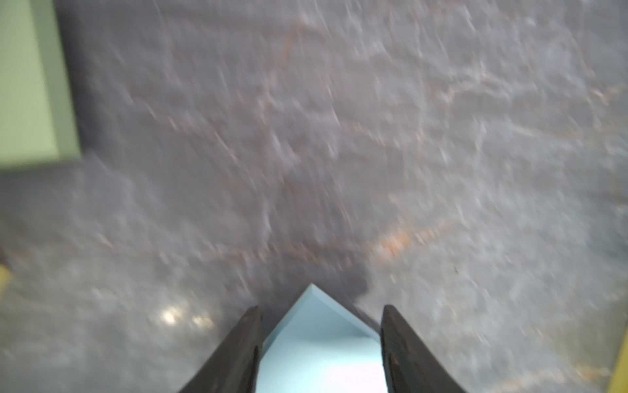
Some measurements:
Between the spot at column 429, row 46 and the spot at column 82, row 120, the more distant from the lens is the spot at column 429, row 46.
The distance from the camera to the spot at column 461, row 25 is 11 centimetres.
Comparing the spot at column 392, row 85 and the spot at column 544, row 200, the more distant object is the spot at column 544, row 200.
The spot at column 429, row 46 lies at a distance from the spot at column 544, row 200 of about 11 centimetres.
Judging by eye, the spot at column 446, row 269 is 12 centimetres from the camera.
The vector from the spot at column 82, row 120 to the spot at column 446, row 269 has a length of 17 centimetres.
The spot at column 403, row 240 is at a depth of 11 centimetres.
